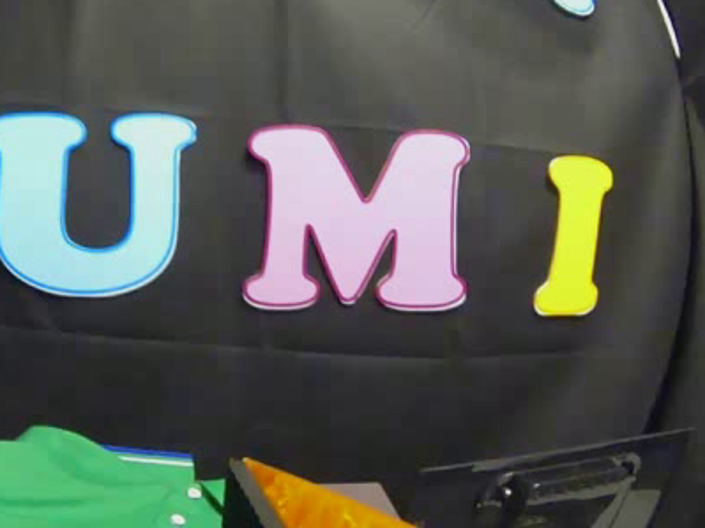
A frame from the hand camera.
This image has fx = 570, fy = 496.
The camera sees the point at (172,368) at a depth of eighty-five centimetres.
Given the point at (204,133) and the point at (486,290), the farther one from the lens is the point at (486,290).
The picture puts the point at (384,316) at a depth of ninety-four centimetres.
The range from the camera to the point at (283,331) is ninety centimetres.
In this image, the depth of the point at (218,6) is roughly eighty-three centimetres.
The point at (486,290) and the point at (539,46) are fifty-four centimetres apart.
